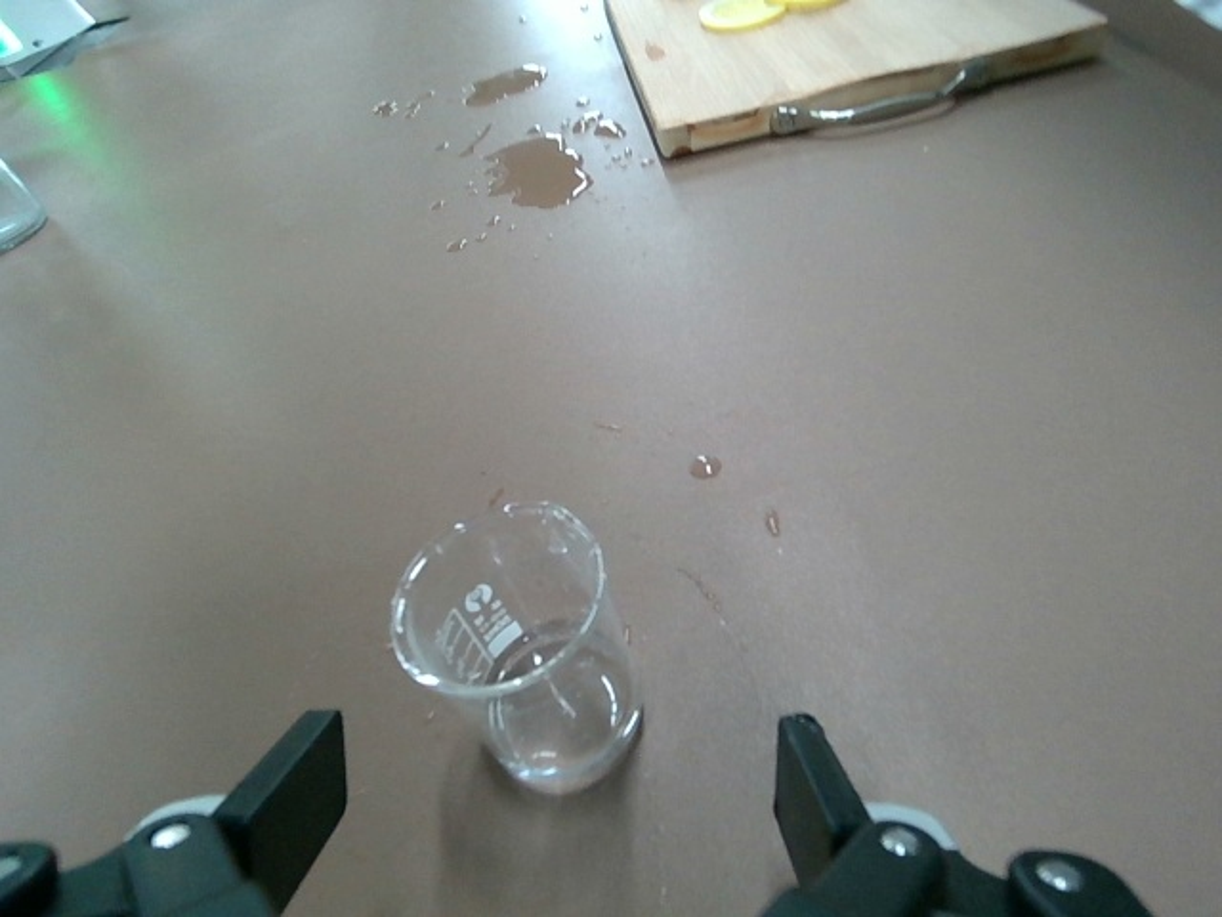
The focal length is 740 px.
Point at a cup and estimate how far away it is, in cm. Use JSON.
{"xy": [526, 652], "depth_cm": 21.1}
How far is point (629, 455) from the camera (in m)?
0.262
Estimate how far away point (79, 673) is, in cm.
24.4
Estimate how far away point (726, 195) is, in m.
0.371
